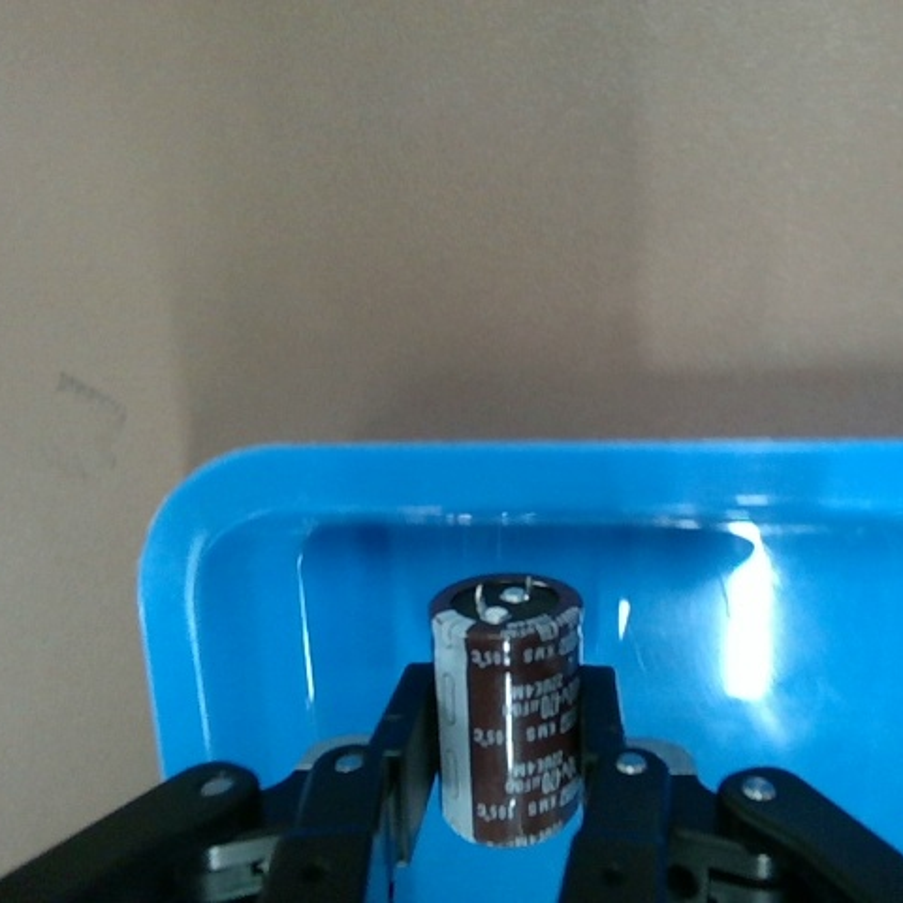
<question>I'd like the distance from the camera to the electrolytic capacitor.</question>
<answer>That's 13.1 centimetres.</answer>
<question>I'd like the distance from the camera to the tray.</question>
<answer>That's 15.2 centimetres.</answer>
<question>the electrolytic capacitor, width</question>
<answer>Looks like 2.7 centimetres.</answer>
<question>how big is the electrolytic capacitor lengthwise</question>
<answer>Looks like 5.1 centimetres.</answer>
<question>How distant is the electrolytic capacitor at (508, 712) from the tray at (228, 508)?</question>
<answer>Around 7.2 centimetres, point to point.</answer>
